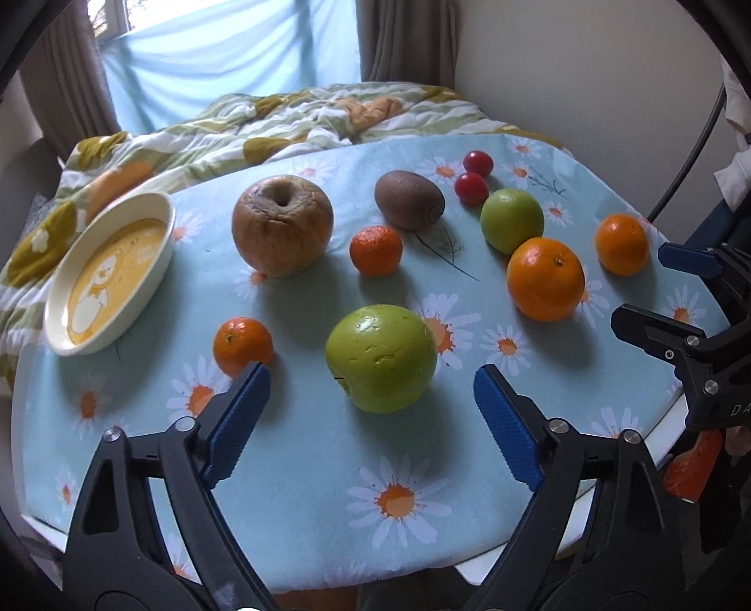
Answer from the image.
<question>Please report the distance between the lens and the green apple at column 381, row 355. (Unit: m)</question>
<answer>0.119</answer>
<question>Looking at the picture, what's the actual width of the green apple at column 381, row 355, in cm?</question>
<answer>4.8</answer>
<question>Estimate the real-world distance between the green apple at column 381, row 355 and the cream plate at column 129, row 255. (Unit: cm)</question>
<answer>28.5</answer>
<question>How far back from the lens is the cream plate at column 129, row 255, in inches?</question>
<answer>8.7</answer>
